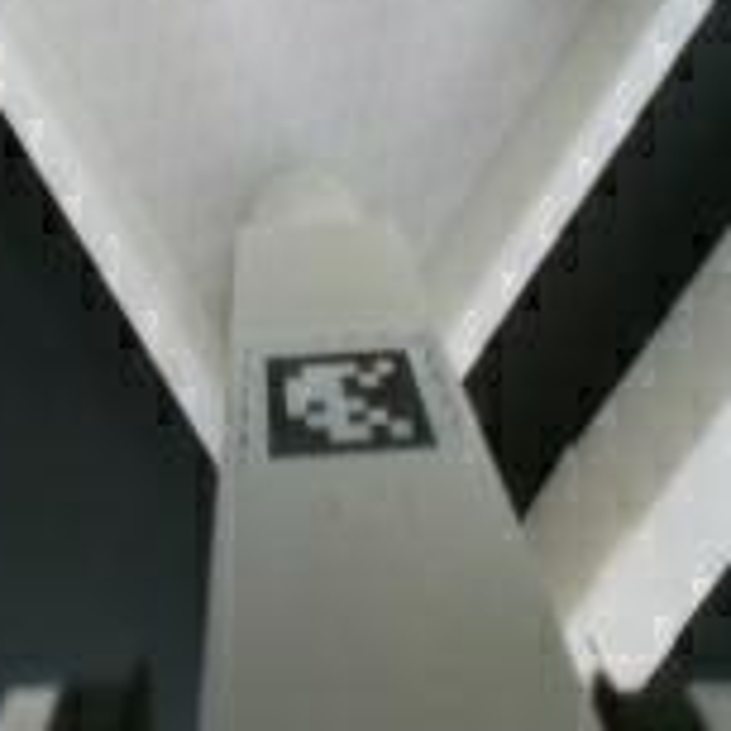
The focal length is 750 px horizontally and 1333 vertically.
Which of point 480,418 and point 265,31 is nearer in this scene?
point 265,31

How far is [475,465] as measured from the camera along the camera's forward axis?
0.292 feet

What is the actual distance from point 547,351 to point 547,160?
0.038 meters

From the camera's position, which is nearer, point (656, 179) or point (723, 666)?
point (656, 179)

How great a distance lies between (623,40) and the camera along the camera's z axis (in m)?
0.167

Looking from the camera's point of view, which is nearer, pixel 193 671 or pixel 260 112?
pixel 260 112

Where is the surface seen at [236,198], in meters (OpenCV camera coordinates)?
(-0.031, -0.022, 0.177)

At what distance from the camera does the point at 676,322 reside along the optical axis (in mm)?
193

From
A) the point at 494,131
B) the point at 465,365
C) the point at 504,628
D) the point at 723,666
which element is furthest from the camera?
the point at 723,666

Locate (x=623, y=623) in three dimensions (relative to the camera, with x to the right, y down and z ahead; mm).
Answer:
(59, 33, 179)

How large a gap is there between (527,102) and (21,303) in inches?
4.86

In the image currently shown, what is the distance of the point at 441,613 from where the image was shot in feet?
0.235

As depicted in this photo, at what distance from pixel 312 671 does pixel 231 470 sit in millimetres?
26

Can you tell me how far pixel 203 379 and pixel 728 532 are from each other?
0.120m

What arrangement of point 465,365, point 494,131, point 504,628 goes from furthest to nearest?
point 494,131
point 465,365
point 504,628

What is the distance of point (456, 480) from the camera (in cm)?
8.7

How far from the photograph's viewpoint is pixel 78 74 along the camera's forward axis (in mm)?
165

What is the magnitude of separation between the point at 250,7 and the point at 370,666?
0.400ft

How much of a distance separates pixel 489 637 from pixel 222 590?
26 mm

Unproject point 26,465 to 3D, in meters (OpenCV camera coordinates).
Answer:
(-0.083, 0.014, 0.180)

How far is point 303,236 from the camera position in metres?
0.145

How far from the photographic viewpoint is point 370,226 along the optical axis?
147 millimetres

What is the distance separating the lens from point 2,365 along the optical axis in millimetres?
175
